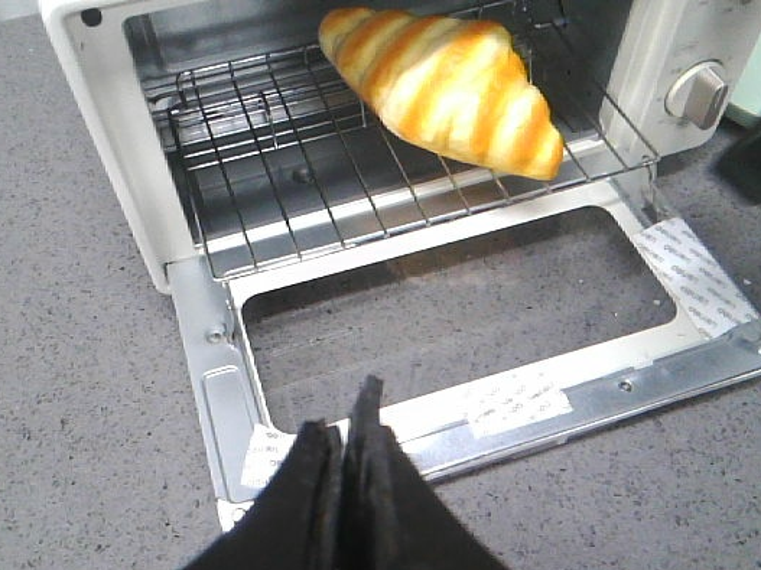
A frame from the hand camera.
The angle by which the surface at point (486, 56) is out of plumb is 56°.
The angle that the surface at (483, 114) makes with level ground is 52°.
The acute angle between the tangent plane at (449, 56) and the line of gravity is 64°.
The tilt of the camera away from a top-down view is 39°.
